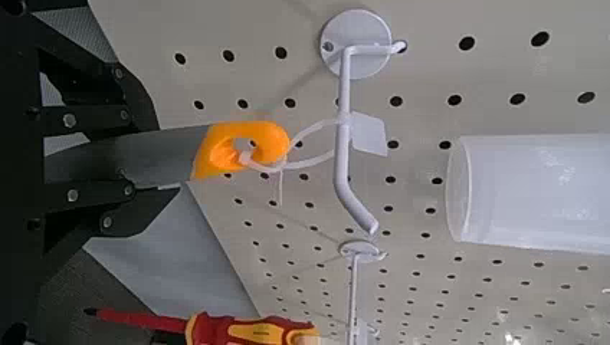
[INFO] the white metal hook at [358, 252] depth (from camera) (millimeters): 263
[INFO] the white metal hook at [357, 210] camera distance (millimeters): 82
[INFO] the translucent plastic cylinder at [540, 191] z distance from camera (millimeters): 72
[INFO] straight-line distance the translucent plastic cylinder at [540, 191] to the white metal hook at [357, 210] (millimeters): 42
